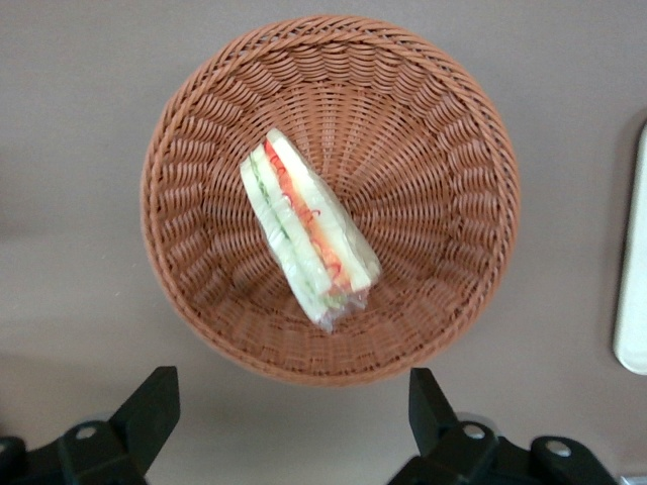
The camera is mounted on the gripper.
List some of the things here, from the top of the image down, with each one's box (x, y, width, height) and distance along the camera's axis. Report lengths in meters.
brown wicker basket: [142, 16, 377, 370]; 0.328 m
wrapped sandwich: [241, 129, 140, 202]; 0.246 m

